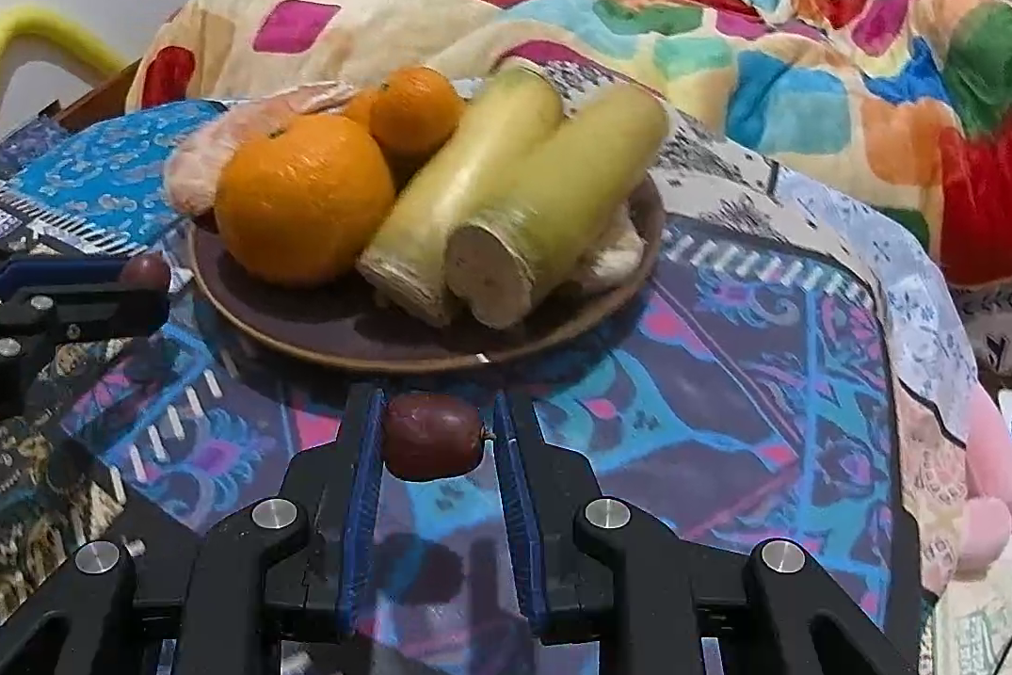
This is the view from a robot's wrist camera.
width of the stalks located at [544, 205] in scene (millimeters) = 35
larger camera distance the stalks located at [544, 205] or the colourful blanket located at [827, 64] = colourful blanket
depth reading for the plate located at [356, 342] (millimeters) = 188
